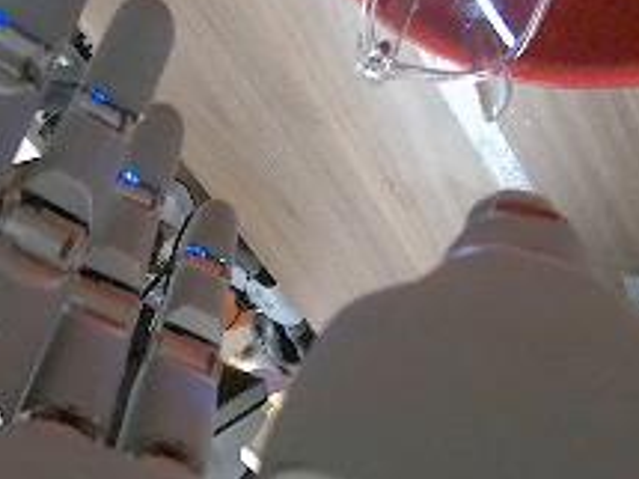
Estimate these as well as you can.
(1) The surface at (334,4): more than 10cm from the lens or not? Write 1 for yes and 0 for no.
Solution: 1
(2) How far into the scene is the surface at (432,49), counting from the camera? Give it in cm.
Solution: ~22.3cm
(3) Depth of the surface at (346,144) minus depth of the surface at (533,120)? Give it in cm.
Solution: ~7.8cm
(4) What's the distance from my viewpoint to the surface at (450,52)? Give it in cm.
Solution: ~22.2cm
(5) Estimate the distance from the camera to the surface at (283,319). Give it in cm.
Solution: ~74.7cm
(6) Length of the straight line joining the surface at (432,49) and the surface at (616,52)? Give it in cm.
Solution: ~4.9cm
